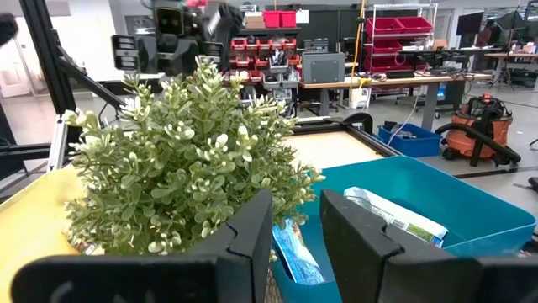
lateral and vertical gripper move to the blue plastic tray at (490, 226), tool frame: right: 9.3in, then down: 5.0in
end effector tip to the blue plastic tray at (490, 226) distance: 12.2in
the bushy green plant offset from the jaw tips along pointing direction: 2.0in
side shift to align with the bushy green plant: left: 2.7in
